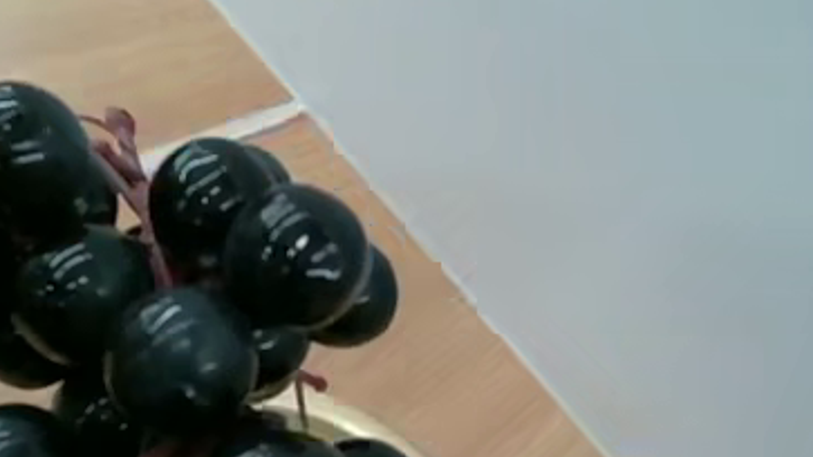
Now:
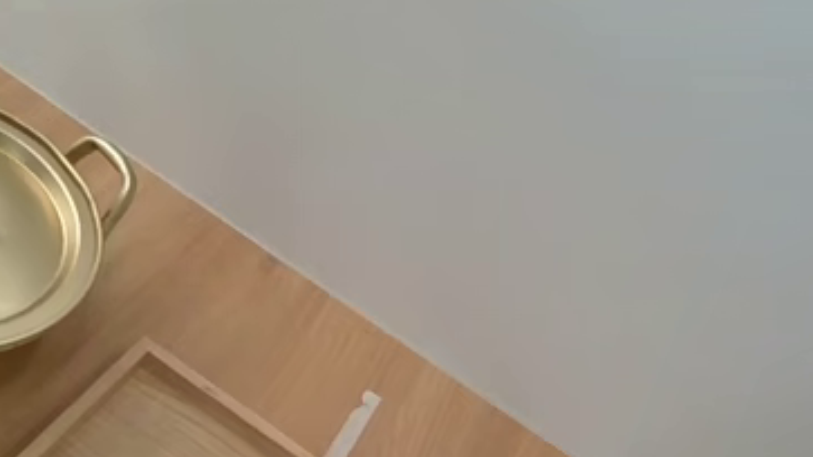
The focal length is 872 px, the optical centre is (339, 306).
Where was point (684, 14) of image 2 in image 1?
out of view
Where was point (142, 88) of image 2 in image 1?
[627, 339]
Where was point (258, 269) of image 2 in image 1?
out of view
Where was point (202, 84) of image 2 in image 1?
[747, 374]
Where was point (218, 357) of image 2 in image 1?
out of view
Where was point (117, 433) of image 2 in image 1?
out of view
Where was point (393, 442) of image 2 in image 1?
out of view
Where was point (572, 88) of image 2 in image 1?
out of view
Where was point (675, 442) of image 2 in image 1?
out of view
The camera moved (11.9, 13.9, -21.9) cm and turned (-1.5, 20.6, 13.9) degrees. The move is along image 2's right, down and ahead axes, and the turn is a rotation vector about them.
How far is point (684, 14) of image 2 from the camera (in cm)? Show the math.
Match in image 1: out of view, so can't triangulate
Estimated depth ≈ 42.1 cm
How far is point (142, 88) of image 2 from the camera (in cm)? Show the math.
Match in image 1: (627, 339)
Lens distortion: small
Without the rotation = (627, 339) rotated by (1.5, -20.6, -13.9) degrees = (303, 285)
Shift in y = 285 − 88 = 197 px
Pixels from centre = 285 − 306 = -21 px
Depth = (focal length × move down − pixels from centre × move ahead) ÷ shift = (872 × 13.9 − (-21) × (-21.9)) ÷ 197 = (12120.8 − 459.9) ÷ 197 = 11660.9 ÷ 197 = 59.2 cm
